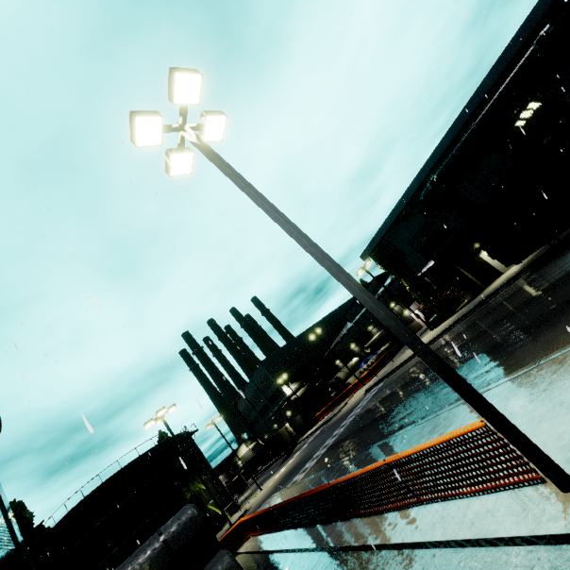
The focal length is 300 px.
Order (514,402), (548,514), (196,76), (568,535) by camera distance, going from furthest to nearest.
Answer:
1. (514,402)
2. (196,76)
3. (548,514)
4. (568,535)

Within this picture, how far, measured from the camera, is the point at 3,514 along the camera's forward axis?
15727mm

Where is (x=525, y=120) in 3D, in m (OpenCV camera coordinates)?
(16.72, -11.45, 21.61)

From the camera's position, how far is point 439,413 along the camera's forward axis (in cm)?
1039

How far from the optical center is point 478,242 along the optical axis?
64.5 feet

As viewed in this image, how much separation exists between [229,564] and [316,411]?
49279mm

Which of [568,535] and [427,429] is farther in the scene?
[427,429]

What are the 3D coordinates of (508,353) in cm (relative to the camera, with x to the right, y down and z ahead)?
(803, 248, 1099)

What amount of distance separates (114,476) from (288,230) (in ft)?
130

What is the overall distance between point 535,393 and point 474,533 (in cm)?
365

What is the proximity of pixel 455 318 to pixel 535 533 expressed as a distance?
82.0 ft

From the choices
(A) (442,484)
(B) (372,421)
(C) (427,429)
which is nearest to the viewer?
(A) (442,484)

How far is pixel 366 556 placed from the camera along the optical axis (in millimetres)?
6980

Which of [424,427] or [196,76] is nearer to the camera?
[196,76]

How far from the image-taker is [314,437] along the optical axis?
3950 cm

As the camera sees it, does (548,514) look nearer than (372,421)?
Yes

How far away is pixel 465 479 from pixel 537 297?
38.8 ft

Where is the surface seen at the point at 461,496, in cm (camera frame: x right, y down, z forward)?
(343, 411, 584)

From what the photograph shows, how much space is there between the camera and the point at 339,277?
18.3 feet

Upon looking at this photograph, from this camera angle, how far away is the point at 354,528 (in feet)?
27.0

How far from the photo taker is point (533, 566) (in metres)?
3.87

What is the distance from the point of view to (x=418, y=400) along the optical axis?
15083 millimetres

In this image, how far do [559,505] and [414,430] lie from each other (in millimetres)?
7302
